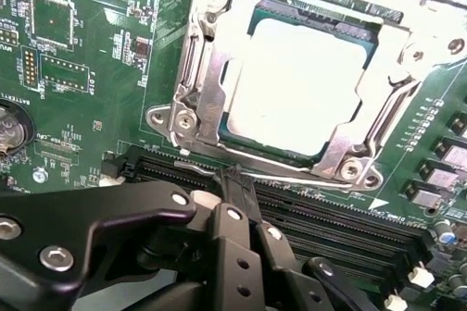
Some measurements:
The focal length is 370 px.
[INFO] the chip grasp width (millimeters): 44
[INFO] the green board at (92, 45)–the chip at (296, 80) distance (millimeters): 78
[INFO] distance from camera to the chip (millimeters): 128
